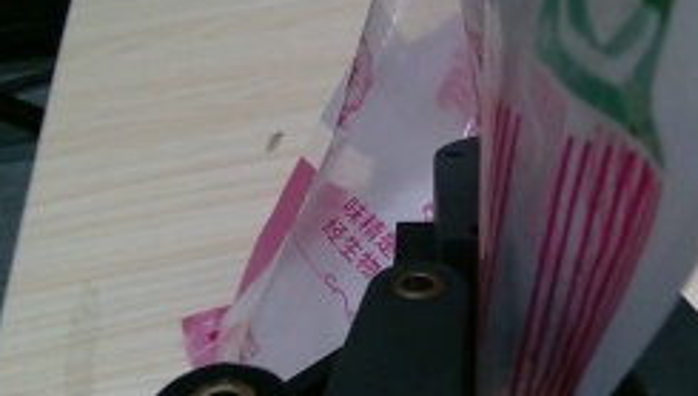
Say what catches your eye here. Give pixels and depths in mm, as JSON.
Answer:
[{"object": "bag", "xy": [582, 135], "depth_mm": 53}]

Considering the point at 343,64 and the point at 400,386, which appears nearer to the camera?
the point at 400,386

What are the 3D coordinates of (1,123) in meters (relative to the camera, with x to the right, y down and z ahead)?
(-0.681, -0.148, 1.343)

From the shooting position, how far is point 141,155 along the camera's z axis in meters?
0.313

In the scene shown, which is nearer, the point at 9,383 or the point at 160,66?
the point at 9,383

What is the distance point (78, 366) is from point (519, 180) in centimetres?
21.5

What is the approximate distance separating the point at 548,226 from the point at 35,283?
9.92 inches

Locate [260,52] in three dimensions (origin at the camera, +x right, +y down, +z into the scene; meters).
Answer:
(-0.049, -0.084, 0.368)

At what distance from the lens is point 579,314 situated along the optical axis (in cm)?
5.8

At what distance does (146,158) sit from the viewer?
31.1cm

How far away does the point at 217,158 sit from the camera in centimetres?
30.7

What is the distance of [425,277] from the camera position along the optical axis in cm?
7.8

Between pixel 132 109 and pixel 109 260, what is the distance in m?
0.100

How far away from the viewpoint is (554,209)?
0.190 feet

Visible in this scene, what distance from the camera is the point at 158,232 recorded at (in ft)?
0.911

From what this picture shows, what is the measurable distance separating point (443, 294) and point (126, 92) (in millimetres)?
311

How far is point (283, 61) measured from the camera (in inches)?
14.17

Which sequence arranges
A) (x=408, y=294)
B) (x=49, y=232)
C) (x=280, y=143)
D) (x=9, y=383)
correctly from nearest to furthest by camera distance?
(x=408, y=294) → (x=9, y=383) → (x=49, y=232) → (x=280, y=143)
